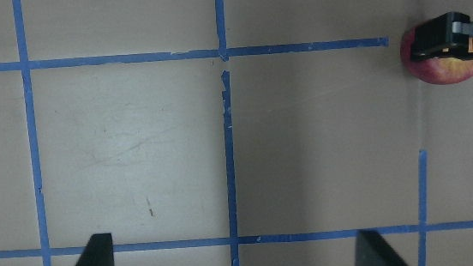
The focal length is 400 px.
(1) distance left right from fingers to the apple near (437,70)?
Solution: Right: 235 millimetres
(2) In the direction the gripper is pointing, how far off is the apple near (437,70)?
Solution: 269 millimetres
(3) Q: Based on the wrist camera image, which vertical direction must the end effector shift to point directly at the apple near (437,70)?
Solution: Up
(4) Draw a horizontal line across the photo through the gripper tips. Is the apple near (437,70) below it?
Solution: No
